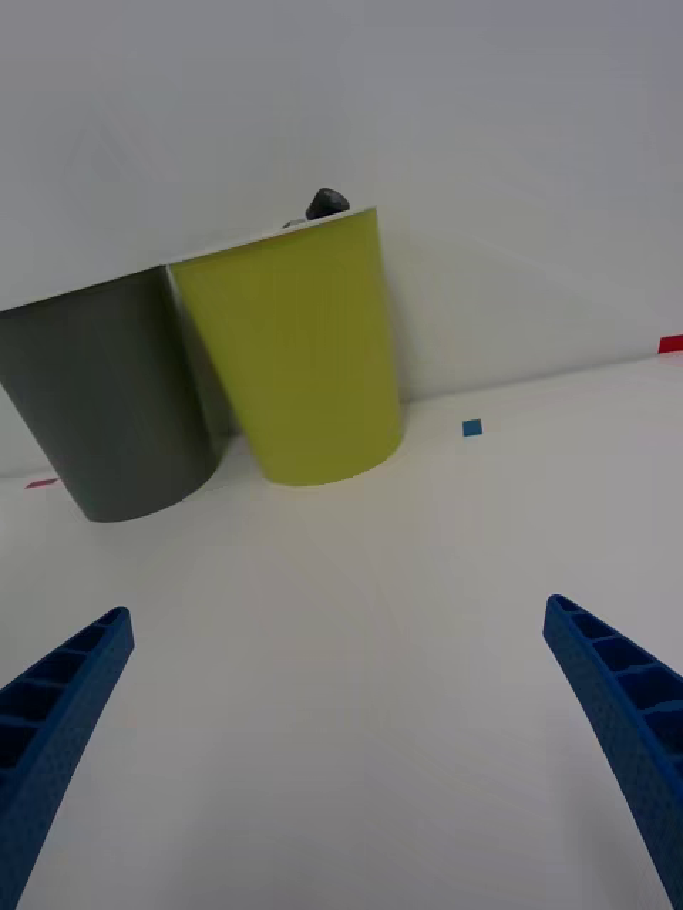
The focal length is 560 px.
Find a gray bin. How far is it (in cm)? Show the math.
Location: (113, 390)
Opposite edges: (28, 426), (191, 379)
Apparent span = √((191 − 28)² + (426 − 379)²) = 170 px
Physical span ≈ 16.2 cm
Depth = focal length × physical span ÷ apparent span = 560 × 16.2 ÷ 170 = 53.4 cm
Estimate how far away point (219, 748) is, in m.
0.294
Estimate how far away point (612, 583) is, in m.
0.332
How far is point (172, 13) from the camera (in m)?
0.525
